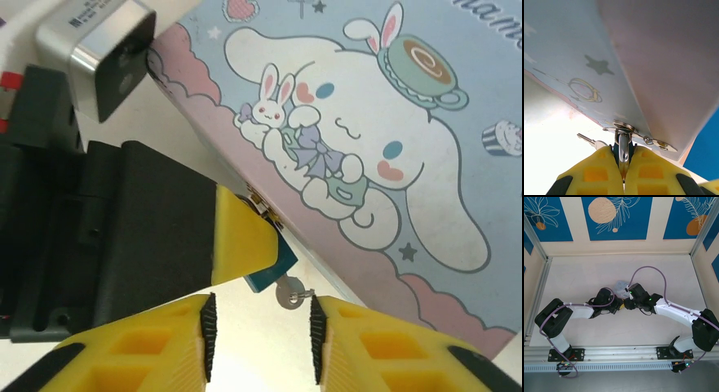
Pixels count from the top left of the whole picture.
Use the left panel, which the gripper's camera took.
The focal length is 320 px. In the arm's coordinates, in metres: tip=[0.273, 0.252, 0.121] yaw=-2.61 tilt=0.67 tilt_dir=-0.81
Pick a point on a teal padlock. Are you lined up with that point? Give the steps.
Teal padlock: at (283, 258)
Spot straight below the gripper: (292, 282)
Error right in the image ≈ 0.001 m
Error up in the image ≈ 0.015 m
Image right, in the arm's axes = (cos(yaw), sin(yaw)) = (cos(-2.61), sin(-2.61)) = (-0.862, -0.507)
Image up, in the arm's axes = (-sin(yaw), cos(yaw)) = (0.507, -0.862)
Move = error right · image right + error up · image up = 0.001 · (-0.862, -0.507) + 0.015 · (0.507, -0.862) = (0.007, -0.013) m
Goal = tip + move = (0.273, 0.252) + (0.007, -0.013) = (0.280, 0.239) m
Length of the move = √(0.007² + (-0.013)²) = 0.015 m
Lined up (within 0.02 m)? 0.015 < 0.02, so yes
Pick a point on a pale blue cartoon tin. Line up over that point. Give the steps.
Pale blue cartoon tin: at (383, 155)
Spot straight below the gripper: (292, 282)
Error right in the image ≈ 0.041 m
Error up in the image ≈ 0.054 m
Image right, in the arm's axes = (cos(yaw), sin(yaw)) = (cos(-2.61), sin(-2.61)) = (-0.862, -0.507)
Image up, in the arm's axes = (-sin(yaw), cos(yaw)) = (0.507, -0.862)
Move = error right · image right + error up · image up = 0.041 · (-0.862, -0.507) + 0.054 · (0.507, -0.862) = (-0.008, -0.067) m
Goal = tip + move = (0.273, 0.252) + (-0.008, -0.067) = (0.265, 0.185) m
Length of the move = √((-0.008)² + (-0.067)²) = 0.067 m
Lined up already (within 0.02 m)? 0.067 ≥ 0.02, so no
